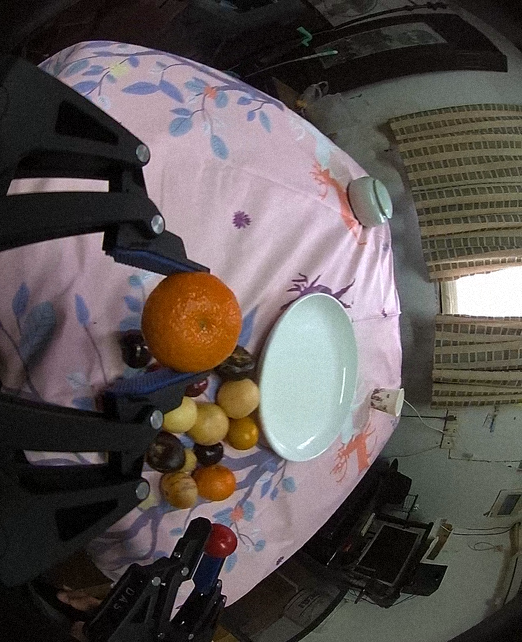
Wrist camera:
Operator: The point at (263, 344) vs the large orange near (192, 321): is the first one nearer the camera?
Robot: No
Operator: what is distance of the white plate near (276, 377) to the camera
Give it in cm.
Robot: About 32.2 cm
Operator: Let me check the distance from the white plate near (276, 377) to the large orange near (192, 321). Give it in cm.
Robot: About 24.6 cm
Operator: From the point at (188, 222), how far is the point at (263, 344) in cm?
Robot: About 17.3 cm
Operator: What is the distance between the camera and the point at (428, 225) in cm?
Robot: About 84.1 cm
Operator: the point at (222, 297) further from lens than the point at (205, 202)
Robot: No
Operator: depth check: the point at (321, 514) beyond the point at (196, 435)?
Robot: Yes
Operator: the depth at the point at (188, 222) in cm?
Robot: About 24.1 cm
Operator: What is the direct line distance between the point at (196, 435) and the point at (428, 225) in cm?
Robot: About 111.5 cm
